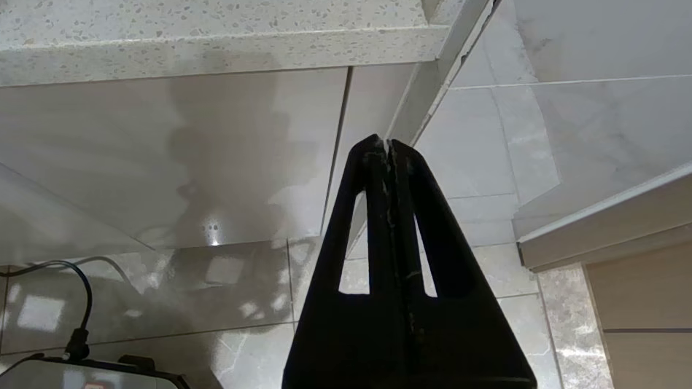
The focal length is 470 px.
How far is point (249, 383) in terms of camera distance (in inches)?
43.16

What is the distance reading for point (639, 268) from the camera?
996 millimetres

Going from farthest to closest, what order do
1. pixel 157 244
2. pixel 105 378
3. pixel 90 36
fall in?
pixel 157 244, pixel 105 378, pixel 90 36

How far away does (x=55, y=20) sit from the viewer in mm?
268

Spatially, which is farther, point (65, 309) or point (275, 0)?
point (65, 309)

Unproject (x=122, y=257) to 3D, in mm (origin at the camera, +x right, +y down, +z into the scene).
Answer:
(-534, 150, 1120)

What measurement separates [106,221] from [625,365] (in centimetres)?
114.4

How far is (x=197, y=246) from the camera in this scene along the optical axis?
3.741 feet

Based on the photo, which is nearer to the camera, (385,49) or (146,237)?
(385,49)

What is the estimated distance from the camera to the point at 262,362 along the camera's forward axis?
110.8 cm

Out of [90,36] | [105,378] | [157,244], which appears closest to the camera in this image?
[90,36]

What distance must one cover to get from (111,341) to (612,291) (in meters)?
1.156

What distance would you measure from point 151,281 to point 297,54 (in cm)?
96.9

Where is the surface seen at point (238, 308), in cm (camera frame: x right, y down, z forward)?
(-25.6, 27.0, 112.6)

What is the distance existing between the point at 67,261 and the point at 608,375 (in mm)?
1312

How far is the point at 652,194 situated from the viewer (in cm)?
74.7

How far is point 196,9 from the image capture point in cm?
27.9

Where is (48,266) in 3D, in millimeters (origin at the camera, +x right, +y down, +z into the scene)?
(-707, 170, 1107)

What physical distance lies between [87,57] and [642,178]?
0.750 metres

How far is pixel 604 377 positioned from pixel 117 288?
3.841ft

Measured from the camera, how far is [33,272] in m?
1.109

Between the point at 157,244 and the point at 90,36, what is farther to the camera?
the point at 157,244

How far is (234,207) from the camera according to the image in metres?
0.764
